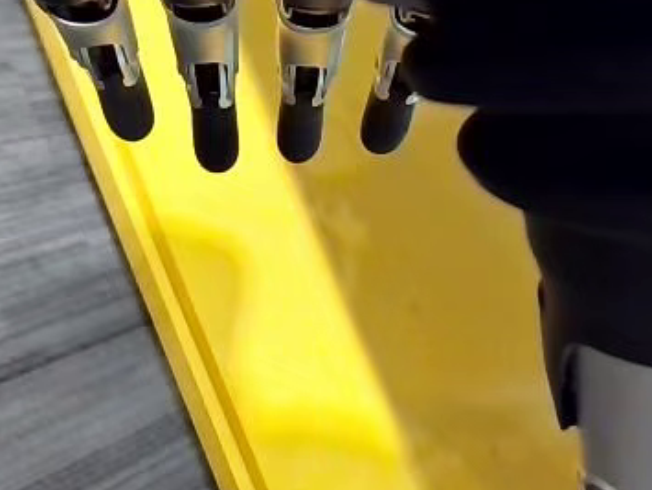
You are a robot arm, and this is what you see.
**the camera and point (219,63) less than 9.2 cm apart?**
nope

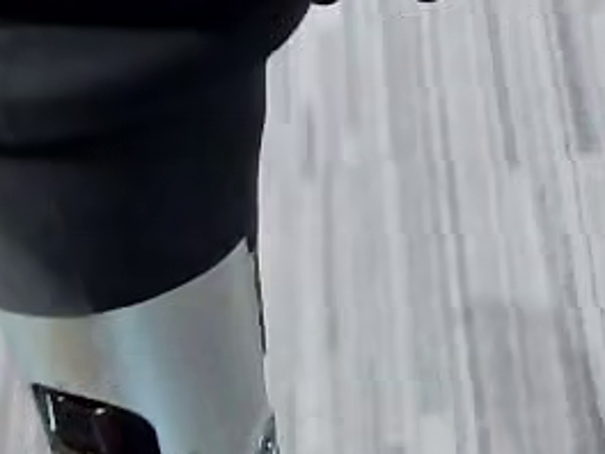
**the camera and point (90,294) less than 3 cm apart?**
nope

